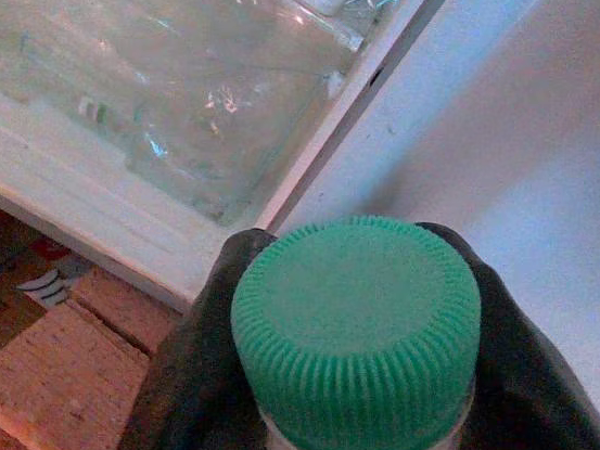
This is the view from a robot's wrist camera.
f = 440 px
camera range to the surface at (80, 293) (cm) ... 35.7
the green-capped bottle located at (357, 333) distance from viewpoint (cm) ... 5.6
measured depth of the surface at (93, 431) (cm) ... 30.6
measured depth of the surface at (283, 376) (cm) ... 5.4
